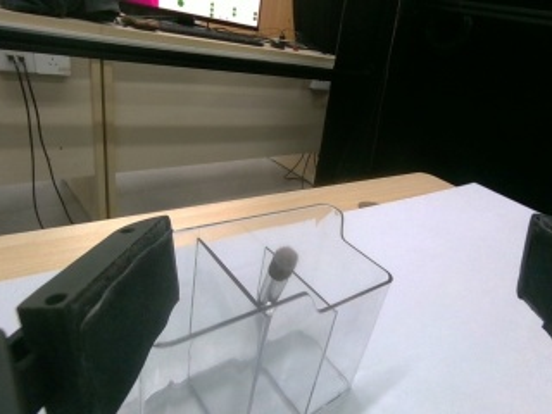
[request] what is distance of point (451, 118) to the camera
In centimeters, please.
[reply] 137.3 cm
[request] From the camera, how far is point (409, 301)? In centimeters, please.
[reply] 31.9 cm
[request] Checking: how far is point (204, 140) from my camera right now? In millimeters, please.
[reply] 1576 mm
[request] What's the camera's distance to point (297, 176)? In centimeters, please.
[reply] 223.5 cm
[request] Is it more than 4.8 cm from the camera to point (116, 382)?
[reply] yep
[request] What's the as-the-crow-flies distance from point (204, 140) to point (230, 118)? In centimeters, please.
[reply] 14.5 cm
